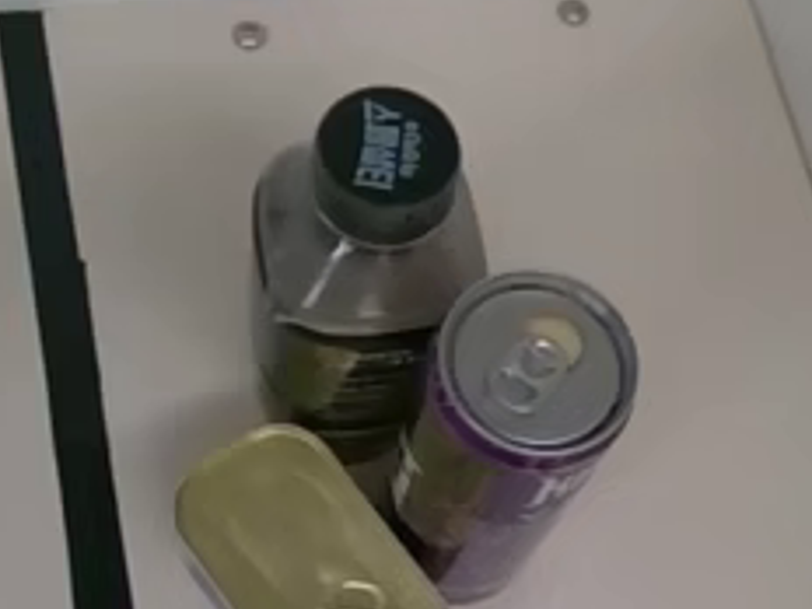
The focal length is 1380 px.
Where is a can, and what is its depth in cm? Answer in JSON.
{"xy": [530, 386], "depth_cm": 36.3}
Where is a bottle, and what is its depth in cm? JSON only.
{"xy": [365, 229], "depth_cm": 36.8}
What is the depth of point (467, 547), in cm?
43.2
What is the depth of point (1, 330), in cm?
49.8
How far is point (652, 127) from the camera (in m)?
0.587
